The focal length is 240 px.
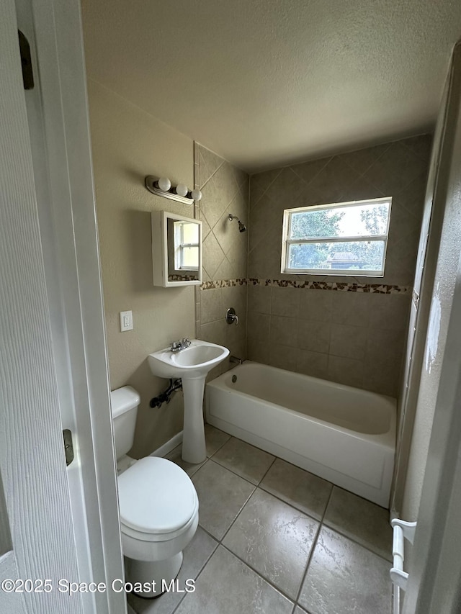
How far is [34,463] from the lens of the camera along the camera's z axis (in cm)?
38

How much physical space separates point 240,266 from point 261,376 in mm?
1209

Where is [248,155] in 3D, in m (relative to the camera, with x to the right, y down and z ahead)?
(0.16, -1.34, 2.15)

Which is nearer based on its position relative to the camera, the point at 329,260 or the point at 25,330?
the point at 25,330

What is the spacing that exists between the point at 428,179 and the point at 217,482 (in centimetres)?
256

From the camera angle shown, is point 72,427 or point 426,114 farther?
point 426,114

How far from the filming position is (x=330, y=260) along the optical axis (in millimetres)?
2346

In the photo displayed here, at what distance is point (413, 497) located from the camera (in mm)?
967

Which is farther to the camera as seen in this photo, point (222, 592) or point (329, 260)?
point (329, 260)

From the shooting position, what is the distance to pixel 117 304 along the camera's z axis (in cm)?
154

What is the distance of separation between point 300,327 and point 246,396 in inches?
35.0

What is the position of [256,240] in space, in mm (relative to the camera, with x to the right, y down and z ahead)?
(277, -717, 2648)

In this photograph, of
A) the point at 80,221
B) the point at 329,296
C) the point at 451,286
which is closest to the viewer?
the point at 80,221

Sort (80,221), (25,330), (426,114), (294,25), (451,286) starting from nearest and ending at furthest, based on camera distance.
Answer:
(25,330) → (80,221) → (451,286) → (294,25) → (426,114)

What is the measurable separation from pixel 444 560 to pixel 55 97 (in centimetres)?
91

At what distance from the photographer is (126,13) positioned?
97 centimetres

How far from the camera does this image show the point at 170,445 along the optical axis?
201 cm

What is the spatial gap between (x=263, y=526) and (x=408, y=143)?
2795 millimetres

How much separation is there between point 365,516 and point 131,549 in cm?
135

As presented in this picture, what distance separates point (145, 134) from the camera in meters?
1.58

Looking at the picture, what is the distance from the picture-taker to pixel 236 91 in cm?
138

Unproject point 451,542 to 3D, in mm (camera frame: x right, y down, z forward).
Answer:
(269, 286, 297)

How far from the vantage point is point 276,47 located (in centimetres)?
111
